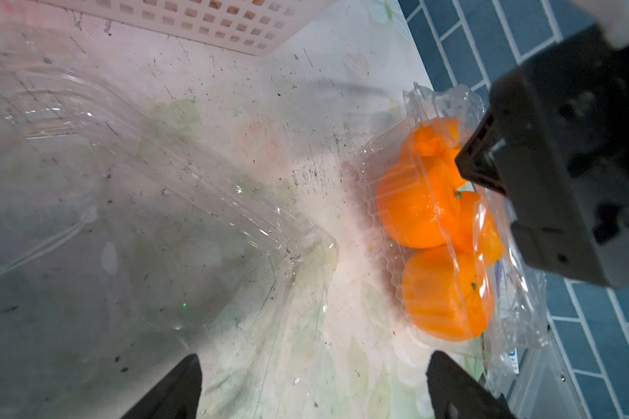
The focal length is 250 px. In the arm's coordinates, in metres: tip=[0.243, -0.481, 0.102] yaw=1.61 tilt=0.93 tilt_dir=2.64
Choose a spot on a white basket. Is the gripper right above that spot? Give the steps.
White basket: at (241, 9)
Going straight down, the gripper lands at: (239, 329)
Error right in the image ≈ -0.029 m
Error up in the image ≈ 0.184 m
Image right, in the arm's axes = (cos(yaw), sin(yaw)) = (cos(1.61), sin(1.61)) = (-0.039, 0.999)
Image up, in the arm's axes = (-sin(yaw), cos(yaw)) = (-0.999, -0.039)
Move = error right · image right + error up · image up = -0.029 · (-0.039, 0.999) + 0.184 · (-0.999, -0.039) = (-0.183, -0.036) m
Goal = tip + move = (0.243, -0.481) + (-0.183, -0.036) = (0.060, -0.517) m
Distance to move = √((-0.183)² + (-0.036)²) = 0.187 m
Lined up (within 0.02 m)? 0.187 ≥ 0.02, so no
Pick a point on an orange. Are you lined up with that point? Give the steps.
Orange: at (448, 295)
Going straight down, the gripper lands at: (239, 329)
Error right in the image ≈ 0.133 m
Error up in the image ≈ 0.018 m
Image right, in the arm's axes = (cos(yaw), sin(yaw)) = (cos(1.61), sin(1.61)) = (-0.039, 0.999)
Image up, in the arm's axes = (-sin(yaw), cos(yaw)) = (-0.999, -0.039)
Move = error right · image right + error up · image up = 0.133 · (-0.039, 0.999) + 0.018 · (-0.999, -0.039) = (-0.023, 0.132) m
Goal = tip + move = (0.243, -0.481) + (-0.023, 0.132) = (0.220, -0.349) m
Distance to move = √((-0.023)² + 0.132²) = 0.134 m
Lined up (within 0.02 m)? 0.134 ≥ 0.02, so no
